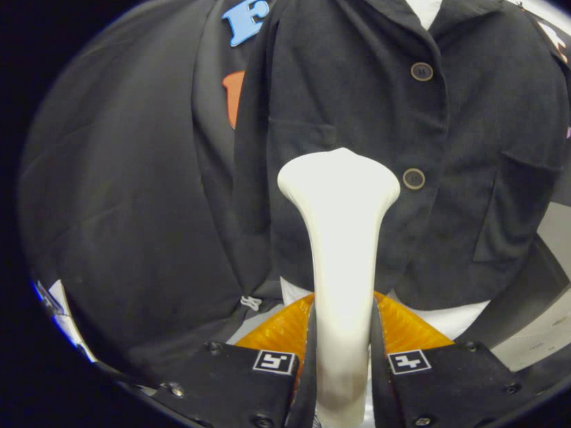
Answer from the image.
Depth estimate for the point at <452, 294>, please. -> 0.187m
Which of the point at <434, 281> and the dark buttoned jacket at <382, 129> is at the front, depth-wise? -> The dark buttoned jacket at <382, 129>
So how far away from us is the white garment steamer at <341, 231> in this picture? -> 0.118m
From the camera's point of view, how much farther is the point at <236, 321> than the point at <228, 203>? -> 0.215m
How far back from the lens is the point at <439, 311>? -> 0.209m
Looking at this photo, what's the depth of the point at <219, 221>? -> 0.877m
Tell me the distance from the viewpoint to the point at <229, 309>. -> 1.024m
